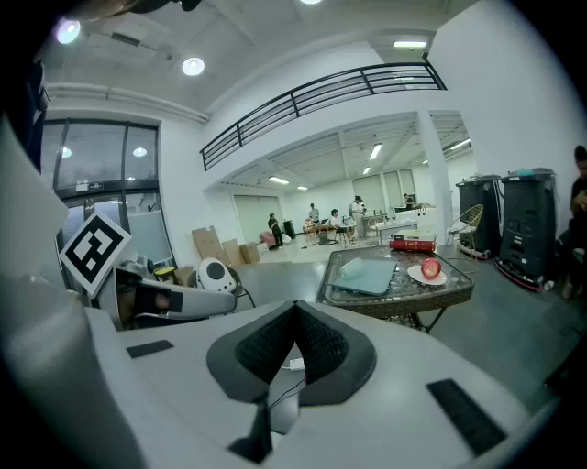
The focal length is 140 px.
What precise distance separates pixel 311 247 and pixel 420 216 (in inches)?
149.56

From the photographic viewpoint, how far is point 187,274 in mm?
2603

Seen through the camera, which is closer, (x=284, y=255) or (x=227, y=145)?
(x=227, y=145)

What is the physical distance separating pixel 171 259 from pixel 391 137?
6.551 metres

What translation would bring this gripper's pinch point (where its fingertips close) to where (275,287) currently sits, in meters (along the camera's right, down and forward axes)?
(-0.307, 0.825, 2.094)

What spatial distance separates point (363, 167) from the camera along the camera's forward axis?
5.031 metres

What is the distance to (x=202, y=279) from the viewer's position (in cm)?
109.1

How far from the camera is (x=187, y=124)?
9.545 ft

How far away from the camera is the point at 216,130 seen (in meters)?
3.184

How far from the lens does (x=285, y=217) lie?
671.0 cm

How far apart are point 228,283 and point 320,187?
5.770 meters

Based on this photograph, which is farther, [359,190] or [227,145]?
[359,190]

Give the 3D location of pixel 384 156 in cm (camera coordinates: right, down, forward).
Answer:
(325.3, -282.5, 411.2)

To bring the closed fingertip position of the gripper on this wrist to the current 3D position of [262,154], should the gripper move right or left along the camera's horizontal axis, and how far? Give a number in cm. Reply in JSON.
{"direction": "left", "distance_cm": 65.2}

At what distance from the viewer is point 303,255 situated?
4159mm

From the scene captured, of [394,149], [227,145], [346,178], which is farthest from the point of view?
[346,178]

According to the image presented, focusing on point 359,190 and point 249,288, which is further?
point 359,190

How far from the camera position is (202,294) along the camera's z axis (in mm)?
117

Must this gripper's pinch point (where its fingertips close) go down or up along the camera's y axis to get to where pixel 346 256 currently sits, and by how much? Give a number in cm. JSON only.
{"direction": "down", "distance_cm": 9.9}

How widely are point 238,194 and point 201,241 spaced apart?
2.324 metres

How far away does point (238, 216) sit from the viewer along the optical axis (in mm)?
4707

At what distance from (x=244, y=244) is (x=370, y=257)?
4.250 m

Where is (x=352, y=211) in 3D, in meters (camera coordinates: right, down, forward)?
(1.930, -0.770, 4.389)

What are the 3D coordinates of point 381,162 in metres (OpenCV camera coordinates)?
(3.491, -2.900, 4.718)

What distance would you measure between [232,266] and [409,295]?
429.3cm

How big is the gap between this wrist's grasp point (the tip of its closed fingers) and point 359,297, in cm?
46.6

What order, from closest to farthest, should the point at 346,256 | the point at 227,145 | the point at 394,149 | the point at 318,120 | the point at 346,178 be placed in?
the point at 346,256 → the point at 318,120 → the point at 227,145 → the point at 394,149 → the point at 346,178
